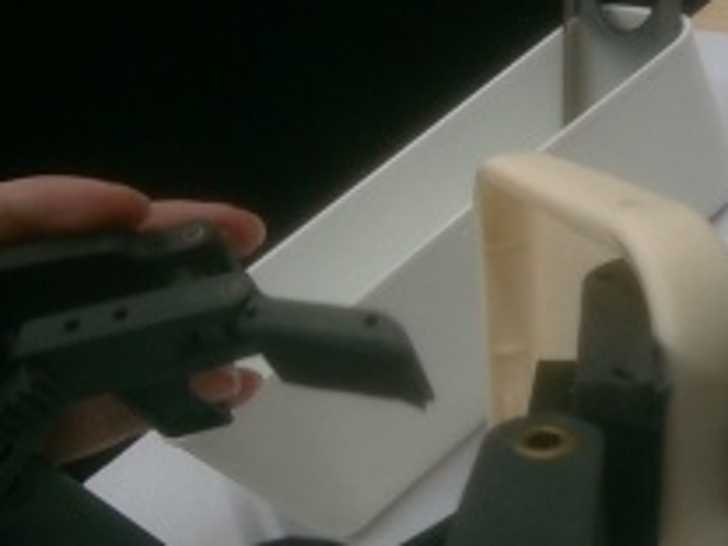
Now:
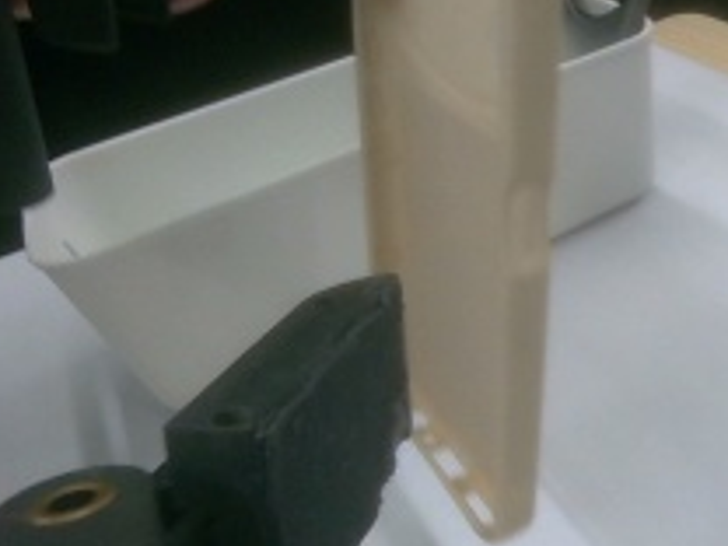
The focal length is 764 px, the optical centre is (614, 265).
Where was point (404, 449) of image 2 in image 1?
hidden
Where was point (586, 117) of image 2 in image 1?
[648, 139]
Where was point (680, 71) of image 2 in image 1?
out of view
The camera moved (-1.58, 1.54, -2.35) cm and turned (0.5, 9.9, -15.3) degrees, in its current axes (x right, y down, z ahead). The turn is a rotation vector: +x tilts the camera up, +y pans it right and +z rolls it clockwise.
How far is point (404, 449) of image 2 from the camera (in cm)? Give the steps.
In image 1: hidden, so can't triangulate
Estimated depth ~ 30.5 cm
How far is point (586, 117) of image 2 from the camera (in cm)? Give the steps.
In image 1: (648, 139)
Lens distortion: small
Without the rotation = (648, 139) rotated by (-0.5, -9.9, 15.3) degrees = (548, 141)
Disparity in x = 548 - 586 = -38 px
Pixels from centre = 548 - 614 = -66 px
Depth = (focal length * move right - pixels from centre * move ahead) / disparity = (764 * (-1.58) - (-66) * (-2.35)) / (-38) = (-1207.12 - 155.1) / (-38) = -1362.22 / (-38) = 35.8 cm
